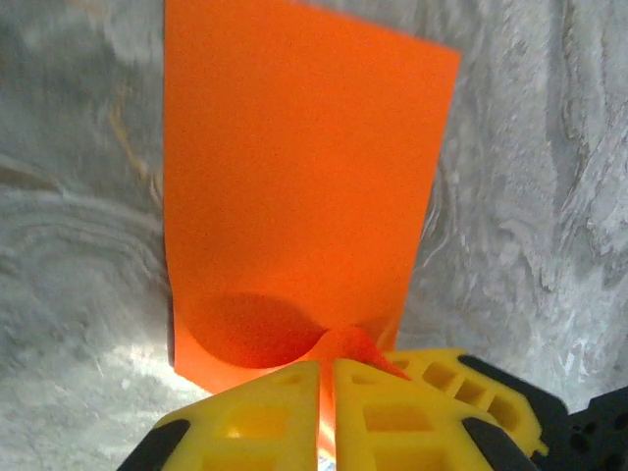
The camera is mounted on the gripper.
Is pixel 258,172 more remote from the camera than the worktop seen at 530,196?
nope
